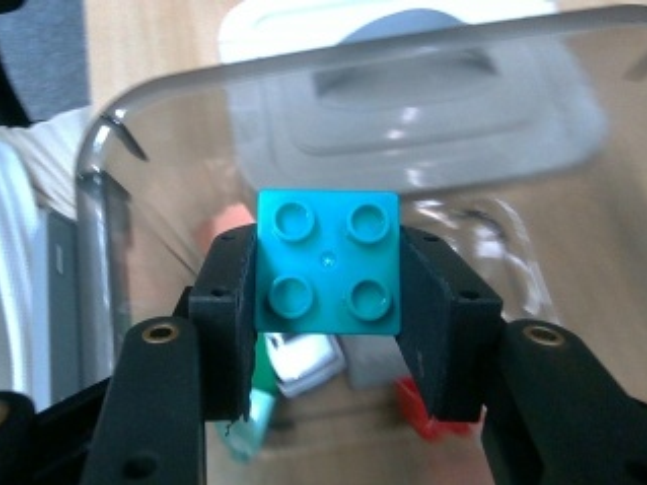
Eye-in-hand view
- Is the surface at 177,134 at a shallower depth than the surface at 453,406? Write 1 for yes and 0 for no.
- 0
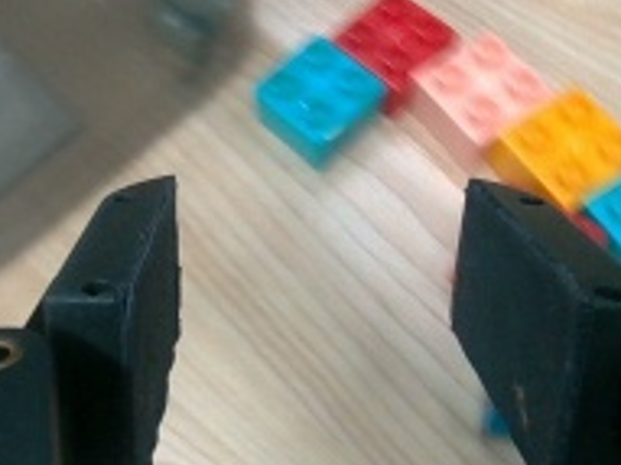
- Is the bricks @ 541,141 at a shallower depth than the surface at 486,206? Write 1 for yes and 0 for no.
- 0
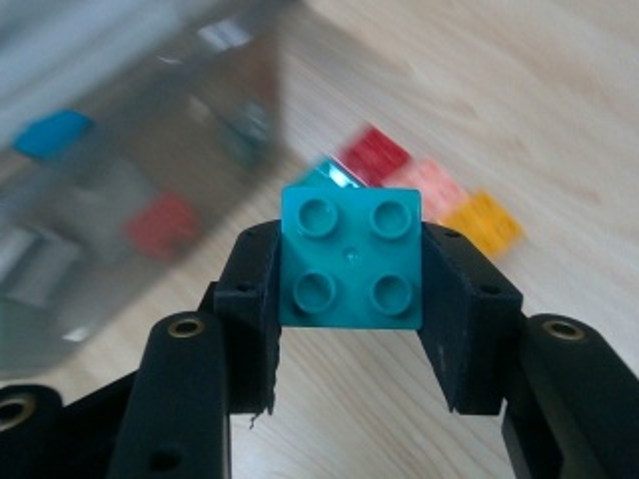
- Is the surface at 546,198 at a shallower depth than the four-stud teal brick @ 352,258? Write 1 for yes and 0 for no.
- 0
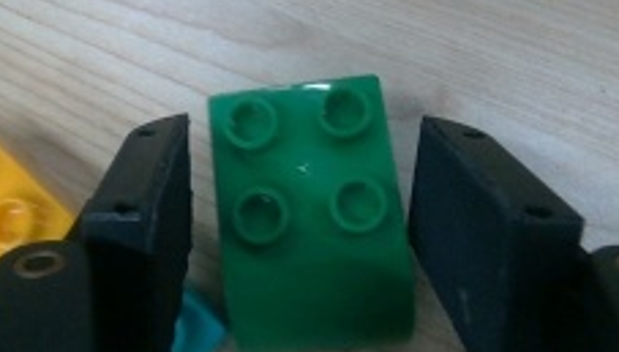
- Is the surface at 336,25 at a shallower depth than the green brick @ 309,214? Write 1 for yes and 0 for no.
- 0
